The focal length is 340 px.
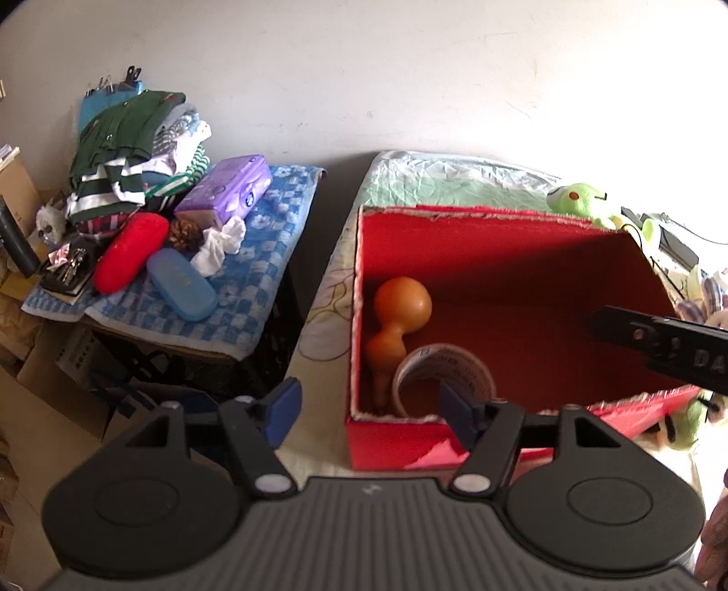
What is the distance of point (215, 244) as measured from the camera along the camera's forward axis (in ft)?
1.467

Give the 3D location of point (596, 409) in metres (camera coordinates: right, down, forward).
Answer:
(0.140, 0.068, 0.171)

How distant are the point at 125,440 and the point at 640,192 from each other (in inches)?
35.40

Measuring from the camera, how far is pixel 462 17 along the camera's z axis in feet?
1.362

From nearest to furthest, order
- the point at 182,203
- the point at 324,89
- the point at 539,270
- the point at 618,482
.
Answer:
1. the point at 618,482
2. the point at 539,270
3. the point at 182,203
4. the point at 324,89

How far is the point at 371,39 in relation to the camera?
47.7 centimetres

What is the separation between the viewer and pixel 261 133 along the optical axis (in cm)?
65.5

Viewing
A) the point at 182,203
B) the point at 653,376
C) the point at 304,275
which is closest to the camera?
the point at 653,376

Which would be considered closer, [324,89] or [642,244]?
[642,244]

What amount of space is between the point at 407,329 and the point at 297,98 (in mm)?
548

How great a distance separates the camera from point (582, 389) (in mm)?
310

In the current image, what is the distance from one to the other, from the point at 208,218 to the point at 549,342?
0.495 m

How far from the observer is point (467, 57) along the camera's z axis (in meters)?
0.475

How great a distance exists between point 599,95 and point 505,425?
0.696 m

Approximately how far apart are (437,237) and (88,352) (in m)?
1.247

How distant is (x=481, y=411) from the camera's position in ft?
0.326

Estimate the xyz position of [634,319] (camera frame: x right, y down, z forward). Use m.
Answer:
(0.195, 0.014, 0.199)

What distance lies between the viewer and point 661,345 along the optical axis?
178 mm

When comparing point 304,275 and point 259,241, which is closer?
point 259,241

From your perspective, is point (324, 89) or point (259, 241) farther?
point (324, 89)

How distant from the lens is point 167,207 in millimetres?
519

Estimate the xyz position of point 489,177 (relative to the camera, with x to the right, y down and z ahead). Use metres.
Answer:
(0.216, -0.234, 0.580)

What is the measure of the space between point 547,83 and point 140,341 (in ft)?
2.610
